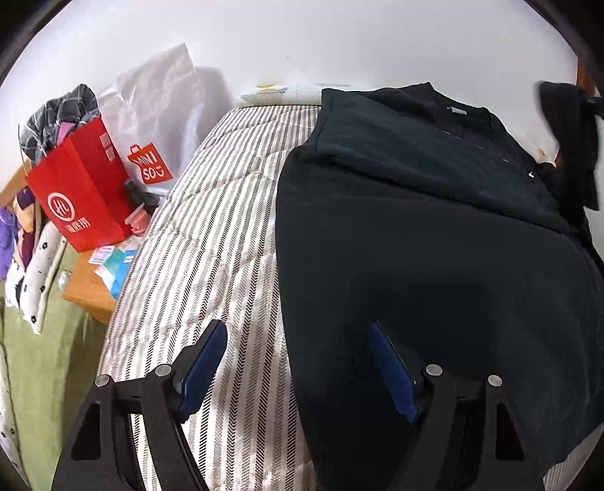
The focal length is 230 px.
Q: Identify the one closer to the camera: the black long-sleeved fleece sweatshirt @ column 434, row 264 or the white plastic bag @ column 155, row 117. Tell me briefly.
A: The black long-sleeved fleece sweatshirt.
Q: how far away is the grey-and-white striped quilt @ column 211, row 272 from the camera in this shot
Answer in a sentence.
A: The depth is 6.1 inches.
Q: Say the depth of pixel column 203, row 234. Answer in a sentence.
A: I'd estimate 6.9 inches.
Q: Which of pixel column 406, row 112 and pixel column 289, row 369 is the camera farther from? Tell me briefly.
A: pixel column 406, row 112
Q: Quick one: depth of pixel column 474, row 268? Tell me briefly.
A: Estimated at 5.2 inches.
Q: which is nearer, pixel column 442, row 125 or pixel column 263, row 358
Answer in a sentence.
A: It looks like pixel column 263, row 358 is nearer.
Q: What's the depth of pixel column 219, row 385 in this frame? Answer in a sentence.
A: The camera is 4.3 inches from pixel column 219, row 385.
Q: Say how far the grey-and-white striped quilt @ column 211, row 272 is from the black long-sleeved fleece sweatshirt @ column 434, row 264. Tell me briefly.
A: Straight line: 5.9 inches.
